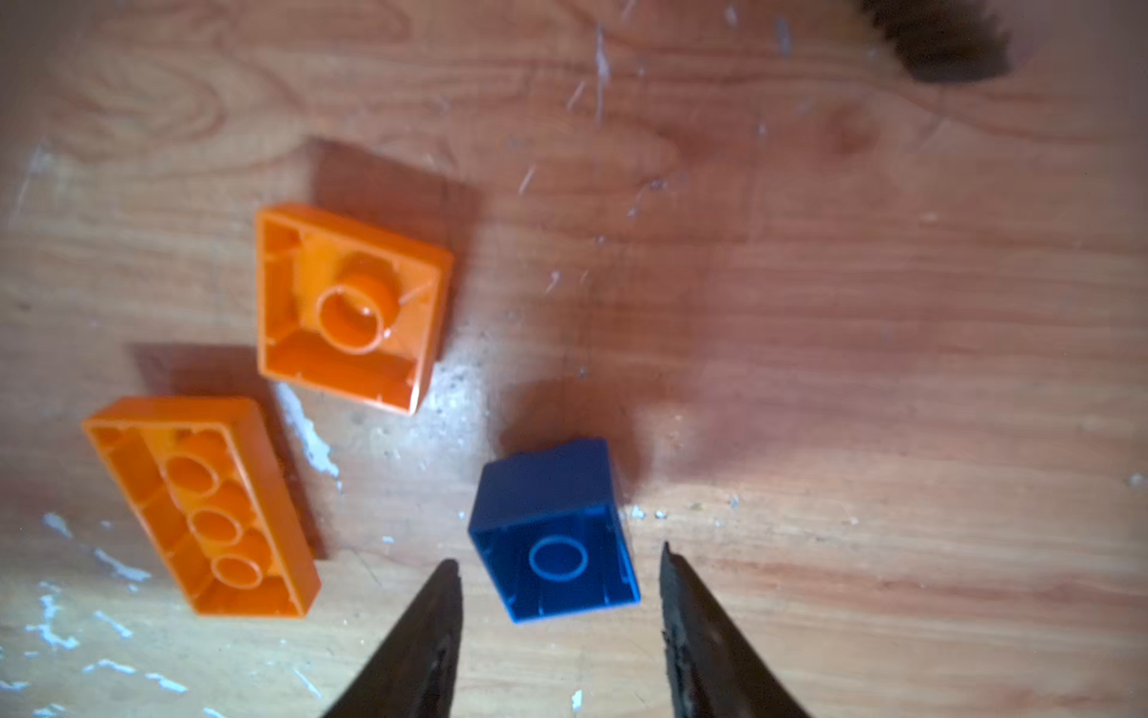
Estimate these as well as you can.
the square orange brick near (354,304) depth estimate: 82 millimeters.
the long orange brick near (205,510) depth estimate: 104 millimeters.
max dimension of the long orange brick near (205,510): 67 millimeters.
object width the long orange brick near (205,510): 38 millimeters.
